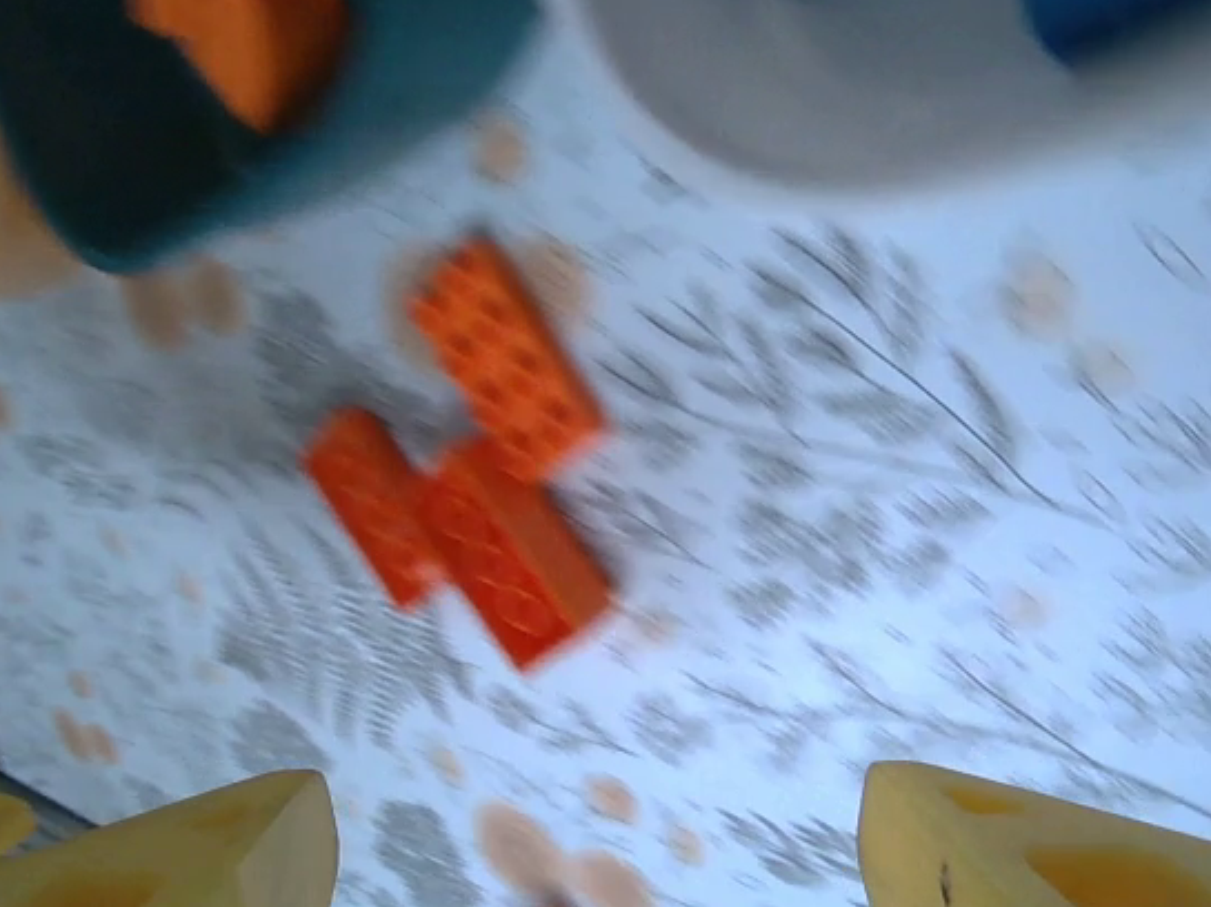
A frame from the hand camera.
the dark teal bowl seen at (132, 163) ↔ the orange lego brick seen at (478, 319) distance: 119 mm.
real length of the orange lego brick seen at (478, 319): 62 mm.
